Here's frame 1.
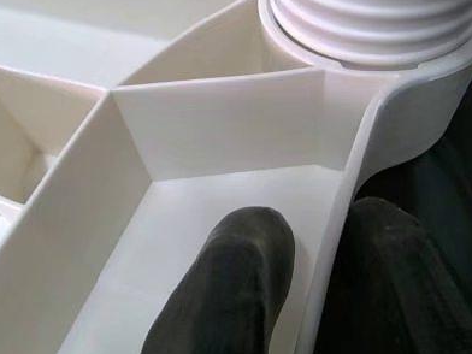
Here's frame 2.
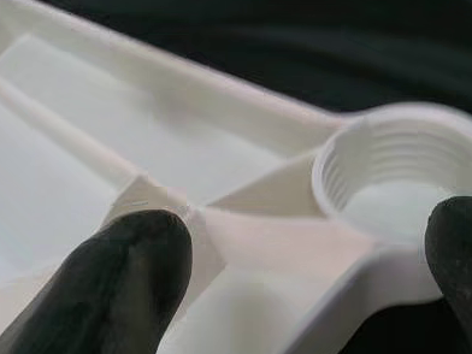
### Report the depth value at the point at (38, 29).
The camera sees the point at (38, 29) at a depth of 0.330 metres.

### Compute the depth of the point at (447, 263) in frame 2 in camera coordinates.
Measured from the camera, the point at (447, 263) in frame 2 is 0.089 metres away.

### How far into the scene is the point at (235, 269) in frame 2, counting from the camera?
From the lens, the point at (235, 269) in frame 2 is about 0.161 metres away.

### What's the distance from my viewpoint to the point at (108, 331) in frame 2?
The camera is separated from the point at (108, 331) in frame 2 by 0.064 metres.

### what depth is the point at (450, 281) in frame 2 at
Measured from the camera, the point at (450, 281) in frame 2 is 0.088 metres away.

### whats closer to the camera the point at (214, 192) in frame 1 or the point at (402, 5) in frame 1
Between the point at (214, 192) in frame 1 and the point at (402, 5) in frame 1, the lens is nearest to the point at (402, 5) in frame 1.

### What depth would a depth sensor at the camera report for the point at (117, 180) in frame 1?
In camera coordinates, the point at (117, 180) in frame 1 has a depth of 0.132 metres.

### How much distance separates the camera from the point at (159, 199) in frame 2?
The point at (159, 199) in frame 2 sits 0.158 metres from the camera.

